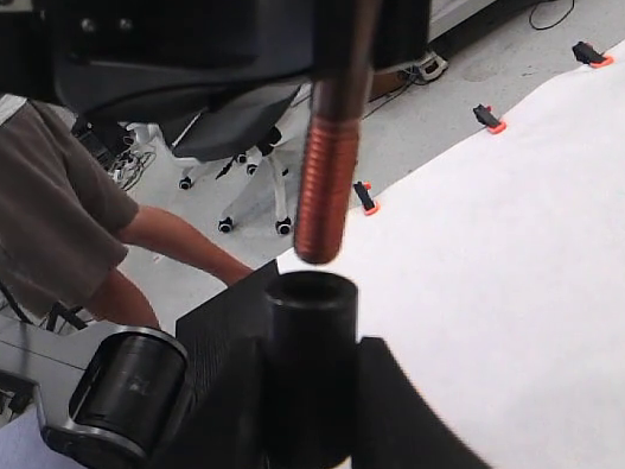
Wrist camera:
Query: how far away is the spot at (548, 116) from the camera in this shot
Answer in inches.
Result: 24.4 in
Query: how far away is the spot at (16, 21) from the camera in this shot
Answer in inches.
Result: 4.9 in
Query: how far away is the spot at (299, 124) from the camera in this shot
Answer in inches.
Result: 107.0 in
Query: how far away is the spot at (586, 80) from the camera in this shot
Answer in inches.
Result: 24.6 in
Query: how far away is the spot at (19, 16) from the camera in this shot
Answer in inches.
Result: 4.9 in
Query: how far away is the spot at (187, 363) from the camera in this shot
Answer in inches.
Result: 18.8 in
